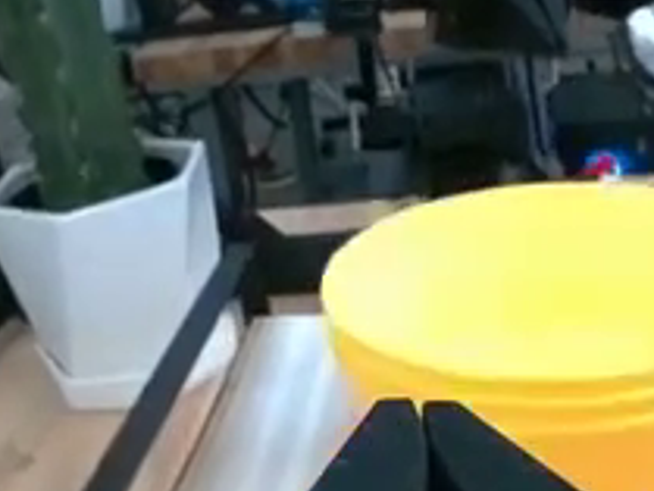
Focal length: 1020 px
From the camera, how far is the surface at (470, 92)? 69.7 centimeters
how far away is the surface at (64, 198) from the camera in this shot 61.2 centimeters
Out of the surface at (164, 14) and the surface at (495, 79), which one is the farther away? the surface at (164, 14)
Quick one: depth of the surface at (305, 39)? 169.7 centimeters
